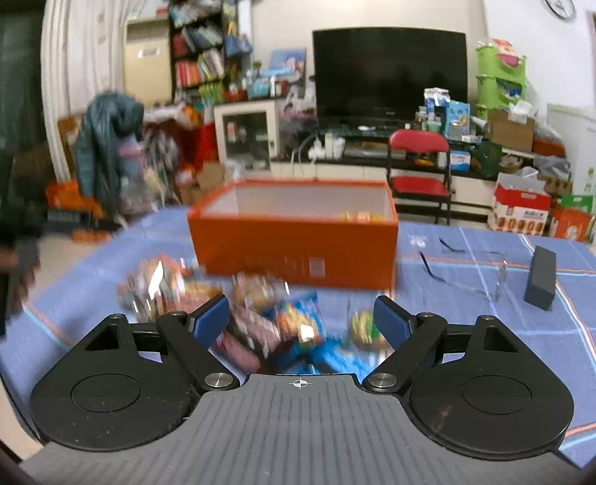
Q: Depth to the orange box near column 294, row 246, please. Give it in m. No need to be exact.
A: 0.4 meters
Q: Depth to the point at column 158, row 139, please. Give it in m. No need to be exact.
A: 1.4 meters
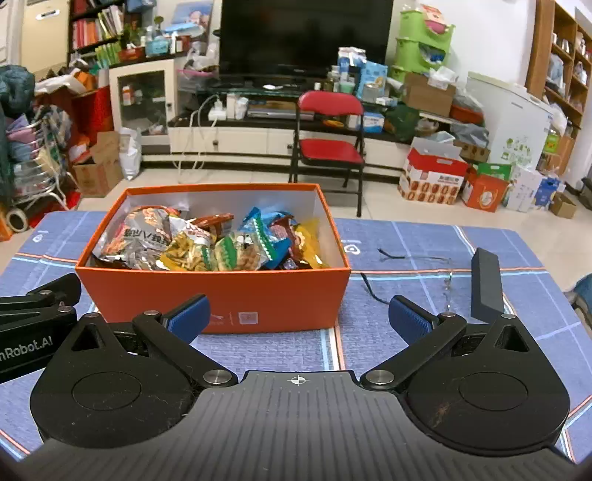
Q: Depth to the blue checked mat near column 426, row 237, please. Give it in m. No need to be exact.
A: 0.5 meters
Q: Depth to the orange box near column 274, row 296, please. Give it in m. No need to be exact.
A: 0.3 meters
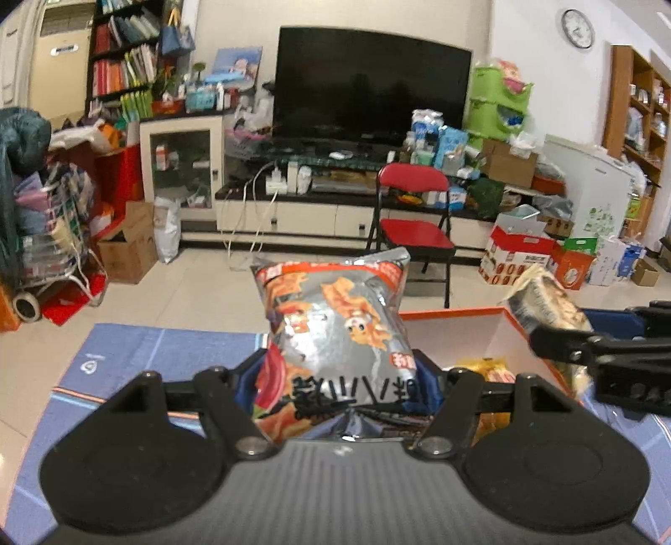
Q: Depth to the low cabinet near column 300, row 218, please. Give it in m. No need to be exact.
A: 1.4 meters
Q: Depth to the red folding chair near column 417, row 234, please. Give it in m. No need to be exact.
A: 1.2 meters
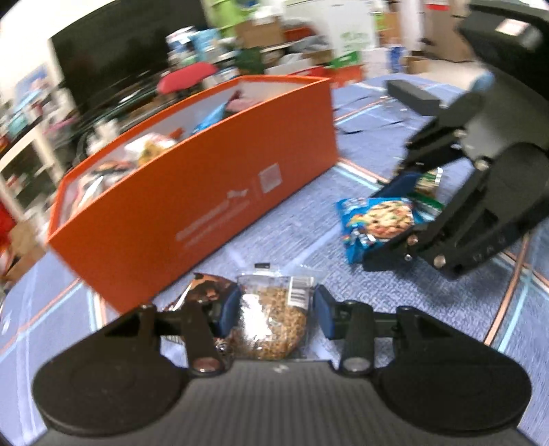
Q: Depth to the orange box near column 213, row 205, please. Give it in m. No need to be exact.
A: 0.2 meters
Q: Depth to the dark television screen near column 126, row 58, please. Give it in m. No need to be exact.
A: 1.1 meters
